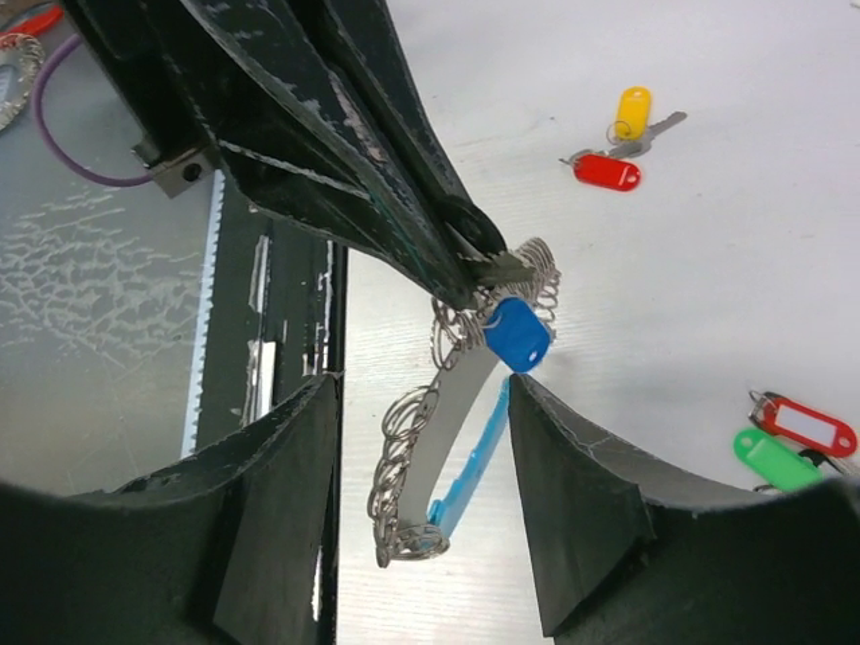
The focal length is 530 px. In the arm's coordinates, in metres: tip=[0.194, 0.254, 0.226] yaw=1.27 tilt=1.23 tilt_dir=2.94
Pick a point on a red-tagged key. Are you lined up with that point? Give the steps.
Red-tagged key: at (777, 415)
Spot straight below the gripper: (448, 402)
Gap right in the image ≈ 0.155 m
Gap up in the image ≈ 0.016 m (measured parallel to the ground, though from here the point appears below the landing spot)
Image right, in the arm's axes = (cos(yaw), sin(yaw)) = (cos(1.27), sin(1.27)) = (0.296, 0.955)
Image up, in the arm's axes = (-sin(yaw), cos(yaw)) = (-0.955, 0.296)
Move = gap right · image right + gap up · image up = 0.155 · (0.296, 0.955) + 0.016 · (-0.955, 0.296) = (0.031, 0.153) m
Goal = tip + move = (0.194, 0.254) + (0.031, 0.153) = (0.225, 0.407) m
Length of the move = √(0.031² + 0.153²) = 0.156 m
Lined up (within 0.02 m)? 0.156 ≥ 0.02, so no
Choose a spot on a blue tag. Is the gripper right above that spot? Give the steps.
Blue tag: at (527, 350)
Spot straight below the gripper: (448, 402)
Gap right in the image ≈ 0.030 m
Gap up in the image ≈ 0.005 m
Image right, in the arm's axes = (cos(yaw), sin(yaw)) = (cos(1.27), sin(1.27)) = (0.296, 0.955)
Image up, in the arm's axes = (-sin(yaw), cos(yaw)) = (-0.955, 0.296)
Move = gap right · image right + gap up · image up = 0.030 · (0.296, 0.955) + 0.005 · (-0.955, 0.296) = (0.004, 0.030) m
Goal = tip + move = (0.194, 0.254) + (0.004, 0.030) = (0.198, 0.284) m
Length of the move = √(0.004² + 0.030²) = 0.030 m
Lined up (within 0.02 m)? 0.030 ≥ 0.02, so no
